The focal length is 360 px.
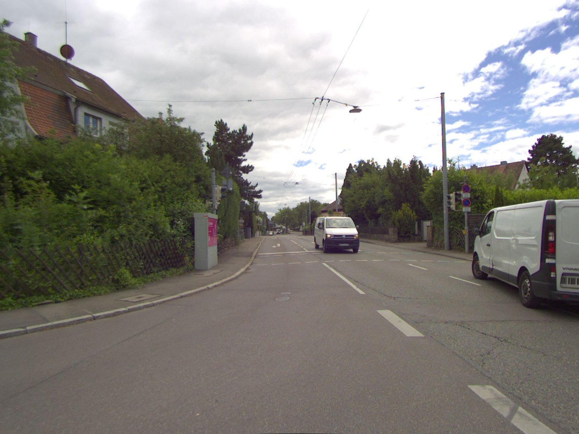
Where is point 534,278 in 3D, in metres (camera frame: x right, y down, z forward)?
(4.17, 1.01, 5.93)

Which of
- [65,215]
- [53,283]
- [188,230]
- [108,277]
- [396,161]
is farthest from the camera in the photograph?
[396,161]

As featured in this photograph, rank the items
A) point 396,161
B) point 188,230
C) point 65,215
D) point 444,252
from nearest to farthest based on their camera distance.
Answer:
point 65,215
point 188,230
point 444,252
point 396,161

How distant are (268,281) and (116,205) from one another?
15.8 feet

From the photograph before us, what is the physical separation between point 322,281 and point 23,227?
6.61 m

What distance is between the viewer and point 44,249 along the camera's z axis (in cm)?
767

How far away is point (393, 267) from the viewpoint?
1185cm

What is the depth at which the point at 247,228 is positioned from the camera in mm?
46032

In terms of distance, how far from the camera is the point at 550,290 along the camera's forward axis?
5.55 m

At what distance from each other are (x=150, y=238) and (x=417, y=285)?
703 centimetres

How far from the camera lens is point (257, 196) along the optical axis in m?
43.3

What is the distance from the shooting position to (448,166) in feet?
67.4

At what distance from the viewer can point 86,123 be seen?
1814cm

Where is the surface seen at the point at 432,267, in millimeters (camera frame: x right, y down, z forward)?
(4822, 1628, 11834)

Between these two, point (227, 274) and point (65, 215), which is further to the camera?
point (227, 274)

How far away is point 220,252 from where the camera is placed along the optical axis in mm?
18902

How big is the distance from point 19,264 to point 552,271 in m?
9.78

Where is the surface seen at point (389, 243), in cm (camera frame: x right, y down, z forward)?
(730, 186, 2567)

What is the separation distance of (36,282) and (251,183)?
3656 centimetres

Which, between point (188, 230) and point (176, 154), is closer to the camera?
point (188, 230)

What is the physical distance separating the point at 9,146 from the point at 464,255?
17965 millimetres

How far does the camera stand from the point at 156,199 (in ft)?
40.8
